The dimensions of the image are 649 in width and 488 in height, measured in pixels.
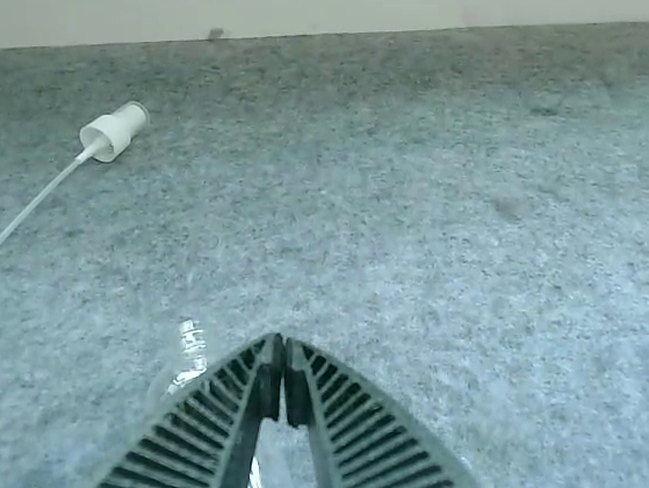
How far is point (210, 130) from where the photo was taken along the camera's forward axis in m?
0.332

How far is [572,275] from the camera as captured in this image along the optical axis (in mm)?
256

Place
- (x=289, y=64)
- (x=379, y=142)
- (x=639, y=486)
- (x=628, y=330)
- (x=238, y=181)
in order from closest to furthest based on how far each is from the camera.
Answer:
(x=639, y=486)
(x=628, y=330)
(x=238, y=181)
(x=379, y=142)
(x=289, y=64)

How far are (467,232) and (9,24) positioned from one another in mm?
362

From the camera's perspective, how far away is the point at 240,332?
0.745 ft

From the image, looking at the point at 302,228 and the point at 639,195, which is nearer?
the point at 302,228

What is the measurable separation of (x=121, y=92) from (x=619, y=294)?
0.324 m

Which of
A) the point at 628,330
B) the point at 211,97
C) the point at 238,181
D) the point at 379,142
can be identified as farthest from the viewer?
the point at 211,97

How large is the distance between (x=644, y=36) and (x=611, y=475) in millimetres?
396

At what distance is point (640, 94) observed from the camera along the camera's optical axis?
1.237 feet

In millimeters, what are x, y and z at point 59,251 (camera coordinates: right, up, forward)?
(-130, -4, 257)

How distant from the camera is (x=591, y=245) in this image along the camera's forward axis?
27.1 centimetres

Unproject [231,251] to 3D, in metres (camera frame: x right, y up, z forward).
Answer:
(-0.046, -0.004, 0.259)

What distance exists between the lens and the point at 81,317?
9.06 inches

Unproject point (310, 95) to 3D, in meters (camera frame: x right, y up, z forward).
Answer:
(-0.010, 0.102, 0.361)

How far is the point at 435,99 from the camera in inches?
14.29

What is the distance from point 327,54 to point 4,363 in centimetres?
30.0

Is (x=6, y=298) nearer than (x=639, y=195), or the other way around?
(x=6, y=298)

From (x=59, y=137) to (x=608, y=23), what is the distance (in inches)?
17.59

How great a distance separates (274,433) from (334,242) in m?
0.104

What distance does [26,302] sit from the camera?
0.235 m

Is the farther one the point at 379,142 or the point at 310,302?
the point at 379,142

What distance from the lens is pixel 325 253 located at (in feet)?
0.856
